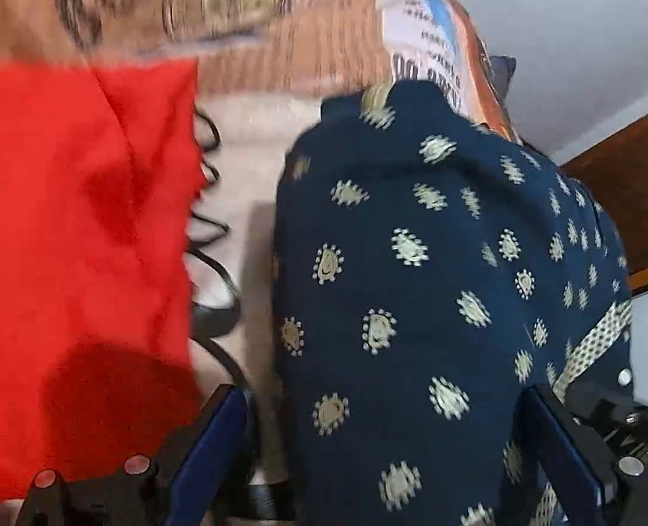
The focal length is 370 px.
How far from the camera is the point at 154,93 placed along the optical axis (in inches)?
5.92

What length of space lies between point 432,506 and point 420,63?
12.85 inches

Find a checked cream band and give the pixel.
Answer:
[595, 344]

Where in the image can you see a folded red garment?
(40, 262)

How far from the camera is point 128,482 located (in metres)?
0.064

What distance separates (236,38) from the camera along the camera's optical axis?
255 millimetres

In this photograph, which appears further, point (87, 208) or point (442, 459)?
point (87, 208)

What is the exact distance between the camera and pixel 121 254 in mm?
143

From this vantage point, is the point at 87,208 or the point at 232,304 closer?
the point at 87,208

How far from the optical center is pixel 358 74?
10.25 inches

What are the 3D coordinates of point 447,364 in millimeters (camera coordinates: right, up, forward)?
(32, -27, 91)

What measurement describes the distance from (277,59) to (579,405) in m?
0.313

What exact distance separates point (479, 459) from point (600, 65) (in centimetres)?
192.7

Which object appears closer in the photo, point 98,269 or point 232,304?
point 98,269

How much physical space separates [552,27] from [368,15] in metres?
1.353

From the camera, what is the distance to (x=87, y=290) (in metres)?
0.129

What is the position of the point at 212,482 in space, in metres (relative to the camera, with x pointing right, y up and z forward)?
(-0.032, -0.056, 0.082)

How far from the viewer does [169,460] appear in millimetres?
73

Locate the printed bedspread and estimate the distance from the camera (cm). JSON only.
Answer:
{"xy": [238, 100], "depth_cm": 24.0}

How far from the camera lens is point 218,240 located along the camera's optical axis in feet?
0.616
